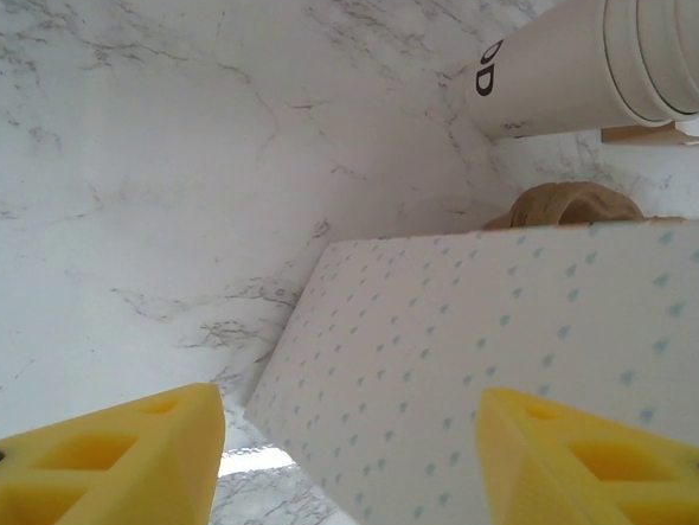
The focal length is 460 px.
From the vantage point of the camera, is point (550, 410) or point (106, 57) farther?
point (106, 57)

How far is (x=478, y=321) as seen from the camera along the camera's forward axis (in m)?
0.15

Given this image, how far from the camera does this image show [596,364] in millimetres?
115

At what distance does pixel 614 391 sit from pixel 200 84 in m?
0.23

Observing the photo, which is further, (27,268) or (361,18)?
(361,18)

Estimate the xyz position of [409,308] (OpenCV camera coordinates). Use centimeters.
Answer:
(2.4, 1.8, 18.4)

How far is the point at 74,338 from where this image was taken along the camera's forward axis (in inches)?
8.49

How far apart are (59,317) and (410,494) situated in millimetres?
177

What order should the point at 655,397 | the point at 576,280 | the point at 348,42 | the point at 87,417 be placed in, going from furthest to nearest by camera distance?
the point at 348,42
the point at 576,280
the point at 655,397
the point at 87,417

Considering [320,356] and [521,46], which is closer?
[320,356]

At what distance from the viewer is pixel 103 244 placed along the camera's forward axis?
0.22m

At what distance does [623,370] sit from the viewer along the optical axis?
109mm

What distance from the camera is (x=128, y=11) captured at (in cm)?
22.1

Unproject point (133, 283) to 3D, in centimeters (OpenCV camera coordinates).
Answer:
(-10.7, 1.1, 22.7)

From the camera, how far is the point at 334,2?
27.3cm

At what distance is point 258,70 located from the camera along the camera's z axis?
253 millimetres

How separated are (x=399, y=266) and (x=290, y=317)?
86 mm

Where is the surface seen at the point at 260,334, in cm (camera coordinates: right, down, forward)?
(-5.0, 4.1, 25.9)

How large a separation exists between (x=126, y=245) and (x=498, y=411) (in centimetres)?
20.0

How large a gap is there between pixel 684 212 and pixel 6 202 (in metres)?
0.56

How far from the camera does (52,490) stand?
5.7 centimetres

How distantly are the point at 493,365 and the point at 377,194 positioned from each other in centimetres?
17.3

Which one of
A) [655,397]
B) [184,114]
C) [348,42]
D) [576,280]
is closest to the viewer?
[655,397]
